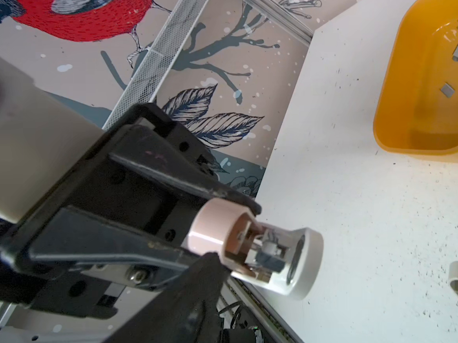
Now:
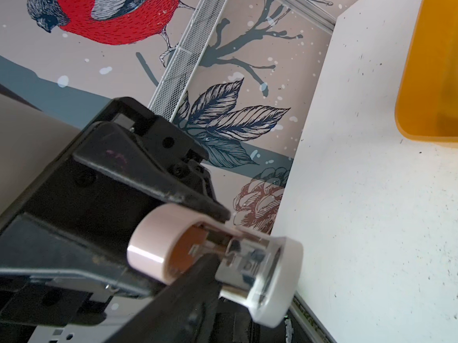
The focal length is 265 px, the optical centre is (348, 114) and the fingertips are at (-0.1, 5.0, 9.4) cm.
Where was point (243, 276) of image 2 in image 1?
[275, 261]
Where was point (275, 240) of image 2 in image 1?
[295, 231]
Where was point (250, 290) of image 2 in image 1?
[273, 276]
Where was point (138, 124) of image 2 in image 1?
[157, 128]
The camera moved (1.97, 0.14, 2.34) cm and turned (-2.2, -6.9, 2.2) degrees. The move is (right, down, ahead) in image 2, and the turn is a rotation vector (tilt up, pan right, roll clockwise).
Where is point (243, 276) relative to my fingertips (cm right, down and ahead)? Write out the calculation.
In image 1: (275, 261)
Lens distortion: small
Corrected for the turn = (275, 261) rotated by (2.2, 6.9, -2.2) degrees = (315, 247)
Parallax in x = 315 - 243 = 72 px
Pixels from centre = 315 - 348 = -33 px
Depth = (focal length × move right - pixels from centre × move ahead) / parallax = (265 × 1.97 - (-33) × 2.34) / 72 = (522.05 - (-77.22)) / 72 = 599.27 / 72 = 8.3 cm
Right of the camera ≈ -3.3 cm
Down from the camera ≈ 4.8 cm
Offset = (right, down, depth) - fingertips = (-3.3, 4.8, 8.3) - (-0.1, 5.0, 9.4) = (-3.2, -0.2, -1.1) cm
If I closed now, would that point be between the fingertips? maybe
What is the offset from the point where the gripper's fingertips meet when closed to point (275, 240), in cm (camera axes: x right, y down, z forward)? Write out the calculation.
In image 1: (295, 231)
Lens distortion: small
Corrected for the turn = (295, 231) rotated by (2.2, 6.9, -2.2) degrees = (332, 219)
Parallax in x = 332 - 275 = 57 px
Pixels from centre = 332 - 348 = -16 px
Depth = (focal length × move right - pixels from centre × move ahead) / parallax = (265 × 1.97 - (-16) × 2.34) / 57 = (522.05 - (-37.44)) / 57 = 559.49 / 57 = 9.8 cm
Right of the camera ≈ -2.7 cm
Down from the camera ≈ 4.4 cm
Offset = (right, down, depth) - fingertips = (-2.7, 4.4, 9.8) - (-0.1, 5.0, 9.4) = (-2.6, -0.6, 0.4) cm
If I closed now, would that point be between the fingertips? maybe
